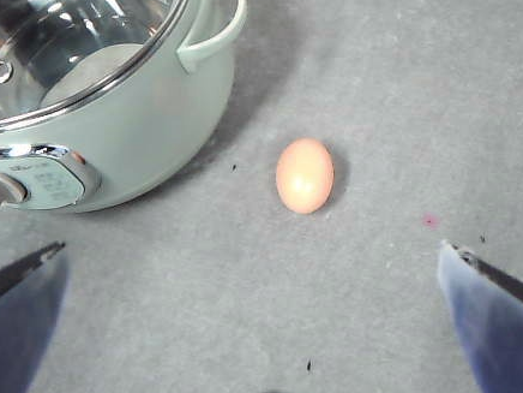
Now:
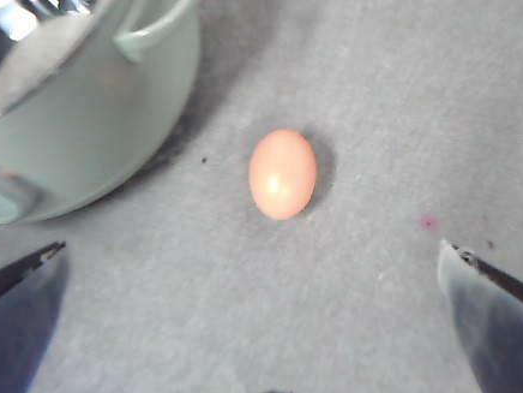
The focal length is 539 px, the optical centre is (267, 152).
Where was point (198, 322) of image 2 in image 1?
[227, 301]
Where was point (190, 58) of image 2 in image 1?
[228, 77]
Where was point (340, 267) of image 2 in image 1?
[352, 256]
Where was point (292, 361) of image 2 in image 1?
[310, 334]
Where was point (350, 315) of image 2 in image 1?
[362, 296]
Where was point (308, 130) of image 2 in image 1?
[326, 143]
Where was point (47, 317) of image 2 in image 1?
on the gripper
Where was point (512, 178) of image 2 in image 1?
[500, 185]
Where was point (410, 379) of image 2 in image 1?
[414, 350]
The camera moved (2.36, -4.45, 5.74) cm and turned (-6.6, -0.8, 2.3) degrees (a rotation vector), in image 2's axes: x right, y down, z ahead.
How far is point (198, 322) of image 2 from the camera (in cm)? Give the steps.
In image 1: (227, 301)
Lens distortion: small
Without the rotation = (227, 301) rotated by (6.6, 0.8, -2.3) degrees = (240, 237)
Disparity in y = 237 - 322 = -85 px
Pixels from centre = 237 - 152 = 85 px
Depth = (focal length * move down - pixels from centre * move ahead) / disparity = (539 * (-4.45) - 85 * 5.74) / (-85) = (-2398.55 - 487.9) / (-85) = -2886.45 / (-85) = 34.0 cm
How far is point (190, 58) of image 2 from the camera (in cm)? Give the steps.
In image 1: (228, 77)
Lens distortion: small
Without the rotation = (228, 77) rotated by (6.6, 0.8, -2.3) degrees = (230, 14)
Disparity in y = 14 - 58 = -44 px
Pixels from centre = 14 - 152 = -138 px
Depth = (focal length * move down - pixels from centre * move ahead) / disparity = (539 * (-4.45) - (-138) * 5.74) / (-44) = (-2398.55 - (-792.12)) / (-44) = -1606.43 / (-44) = 36.5 cm
